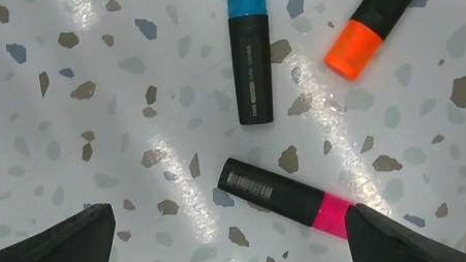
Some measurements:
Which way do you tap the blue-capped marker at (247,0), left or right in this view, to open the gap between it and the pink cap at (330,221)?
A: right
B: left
B: left

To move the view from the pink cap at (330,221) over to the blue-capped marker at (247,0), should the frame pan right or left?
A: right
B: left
B: left

